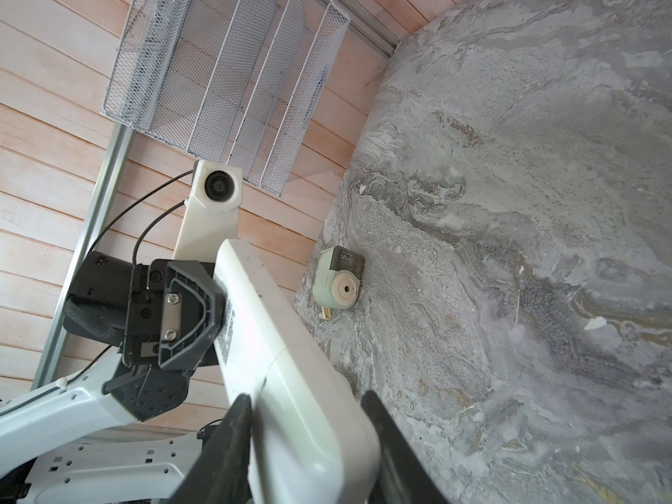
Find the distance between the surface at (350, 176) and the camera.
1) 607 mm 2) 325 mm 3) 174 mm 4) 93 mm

1

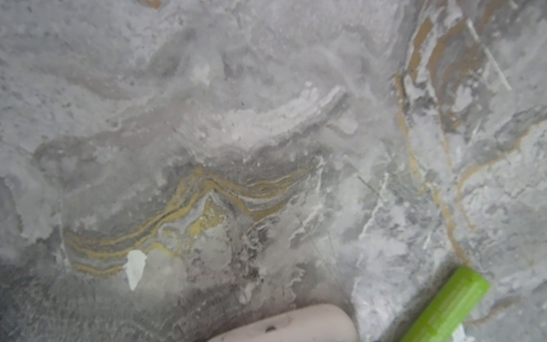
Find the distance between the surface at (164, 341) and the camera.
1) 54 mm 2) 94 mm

2

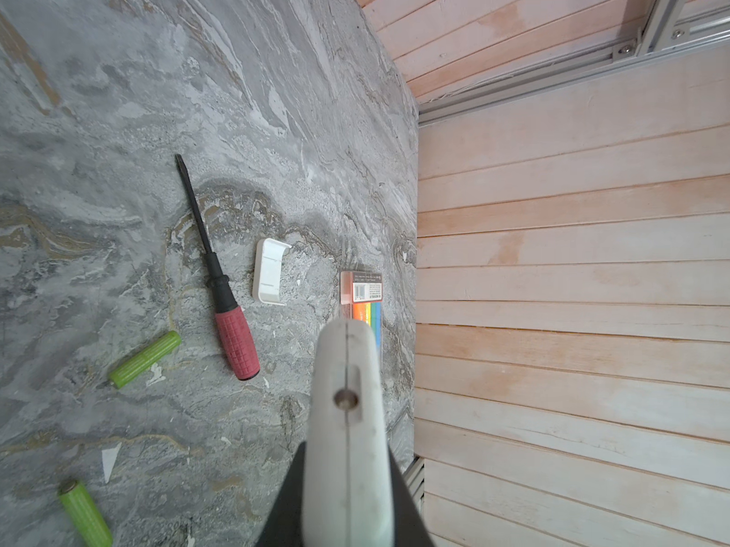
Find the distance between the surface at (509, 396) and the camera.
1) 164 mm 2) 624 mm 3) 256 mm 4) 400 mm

2

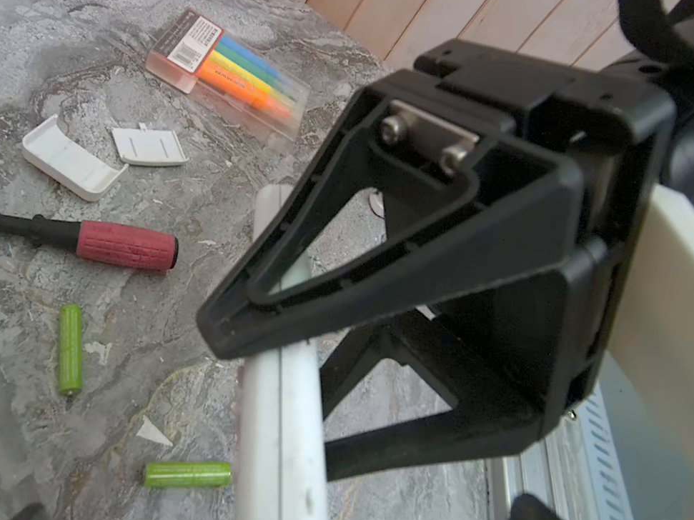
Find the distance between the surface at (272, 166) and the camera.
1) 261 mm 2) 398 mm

2

